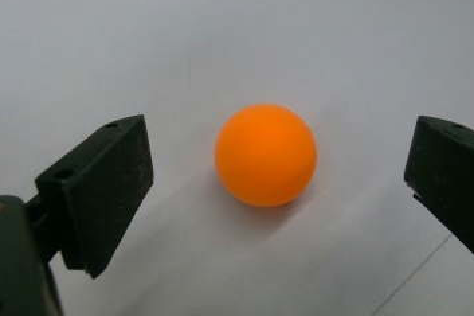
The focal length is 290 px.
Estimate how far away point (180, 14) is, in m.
0.17
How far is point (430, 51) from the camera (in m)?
0.17
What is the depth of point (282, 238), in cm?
12.3
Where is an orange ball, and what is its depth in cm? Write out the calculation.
Location: (265, 145)
Edges: (265, 104), (265, 206)
Size in the image = 206 − 104 = 102 px
Actual size ≈ 3.8 cm
Depth = focal length × actual size / size in the image = 290 × 3.8 / 102 = 10.8 cm
